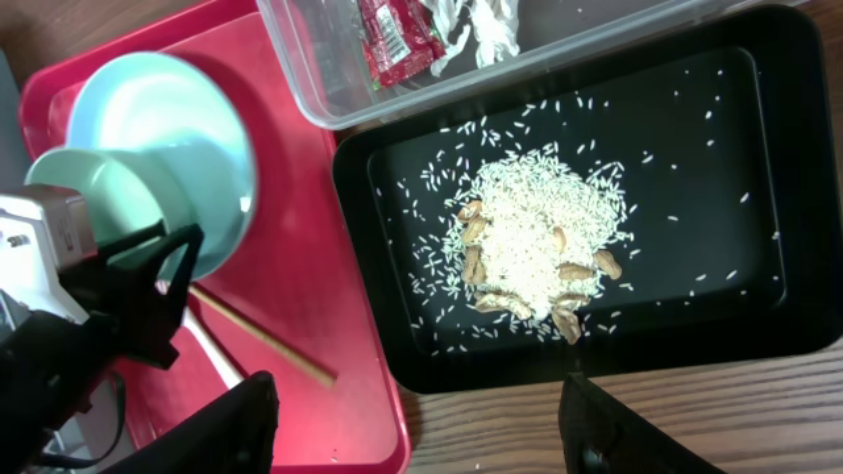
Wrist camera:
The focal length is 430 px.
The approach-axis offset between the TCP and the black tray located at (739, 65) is 0.194 m.
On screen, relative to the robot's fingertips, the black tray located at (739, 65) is higher.
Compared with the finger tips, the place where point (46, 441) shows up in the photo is lower.
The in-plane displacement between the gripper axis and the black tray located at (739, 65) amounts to 0.186 m right and 0.060 m up.
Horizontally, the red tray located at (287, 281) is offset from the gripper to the left.
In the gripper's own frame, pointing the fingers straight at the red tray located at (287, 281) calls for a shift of 0.110 m left and 0.111 m down.
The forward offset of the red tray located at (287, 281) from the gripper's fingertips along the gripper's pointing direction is 0.236 m.
